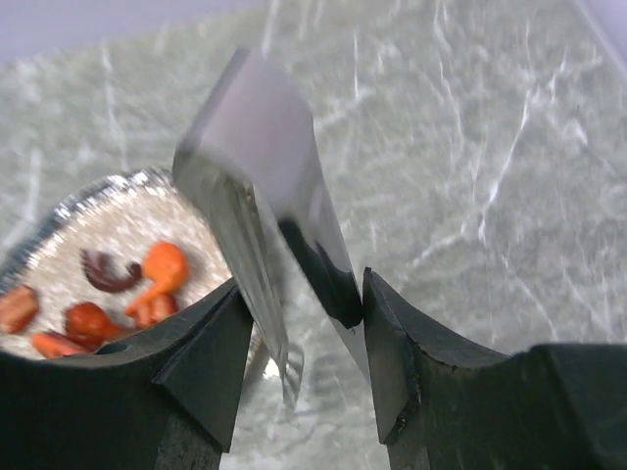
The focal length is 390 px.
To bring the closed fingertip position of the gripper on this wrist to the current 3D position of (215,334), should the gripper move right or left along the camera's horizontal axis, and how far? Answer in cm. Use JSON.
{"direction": "left", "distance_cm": 2.1}

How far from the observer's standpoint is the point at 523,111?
0.385 m

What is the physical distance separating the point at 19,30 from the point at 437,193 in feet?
1.888

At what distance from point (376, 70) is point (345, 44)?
58 mm

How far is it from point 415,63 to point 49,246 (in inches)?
17.00

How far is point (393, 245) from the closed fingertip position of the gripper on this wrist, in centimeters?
20.9

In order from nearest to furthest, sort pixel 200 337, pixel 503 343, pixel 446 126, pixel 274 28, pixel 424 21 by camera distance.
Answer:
1. pixel 200 337
2. pixel 503 343
3. pixel 446 126
4. pixel 424 21
5. pixel 274 28

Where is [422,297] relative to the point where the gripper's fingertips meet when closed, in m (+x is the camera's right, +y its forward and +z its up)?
(0.091, 0.175, -0.036)

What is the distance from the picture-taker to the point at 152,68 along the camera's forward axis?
48.4cm

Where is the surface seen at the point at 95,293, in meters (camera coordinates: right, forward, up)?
(-0.211, 0.357, -0.057)

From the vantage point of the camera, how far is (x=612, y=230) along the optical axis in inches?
12.80

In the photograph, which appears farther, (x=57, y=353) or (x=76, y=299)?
(x=76, y=299)

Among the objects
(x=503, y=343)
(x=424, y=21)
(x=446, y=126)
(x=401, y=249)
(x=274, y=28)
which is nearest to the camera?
(x=503, y=343)

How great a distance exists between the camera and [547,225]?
33.5 centimetres

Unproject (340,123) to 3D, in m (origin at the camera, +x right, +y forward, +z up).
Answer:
(0.021, 0.408, 0.116)

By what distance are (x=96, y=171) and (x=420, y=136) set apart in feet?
1.168

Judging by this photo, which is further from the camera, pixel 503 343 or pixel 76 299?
pixel 76 299

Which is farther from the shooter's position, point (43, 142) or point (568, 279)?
point (43, 142)

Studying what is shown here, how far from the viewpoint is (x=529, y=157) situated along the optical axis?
0.363 metres

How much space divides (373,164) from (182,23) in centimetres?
34.4

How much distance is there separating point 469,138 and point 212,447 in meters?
0.365

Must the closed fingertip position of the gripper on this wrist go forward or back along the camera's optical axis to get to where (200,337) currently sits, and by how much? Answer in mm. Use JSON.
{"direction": "back", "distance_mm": 64}

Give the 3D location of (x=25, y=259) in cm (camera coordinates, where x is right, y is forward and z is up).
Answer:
(-29.0, 37.4, -2.7)

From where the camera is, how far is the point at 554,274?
31.7cm

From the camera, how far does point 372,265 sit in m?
0.341

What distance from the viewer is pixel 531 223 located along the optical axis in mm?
337

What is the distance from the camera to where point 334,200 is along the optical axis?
1.224 feet
